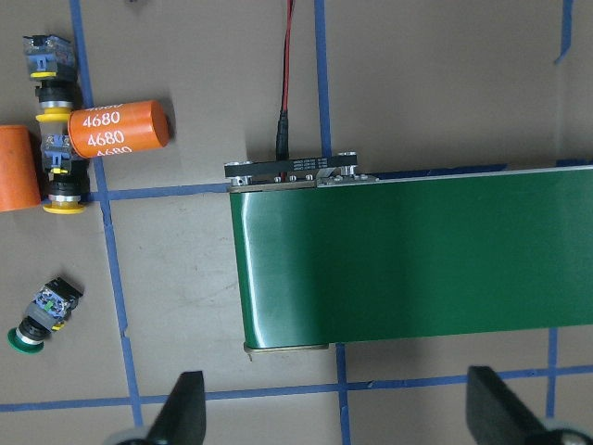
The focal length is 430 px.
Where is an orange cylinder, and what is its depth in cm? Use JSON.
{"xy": [122, 129], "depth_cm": 40.2}
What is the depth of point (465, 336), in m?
0.482
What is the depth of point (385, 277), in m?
0.394
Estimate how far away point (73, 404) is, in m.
0.500
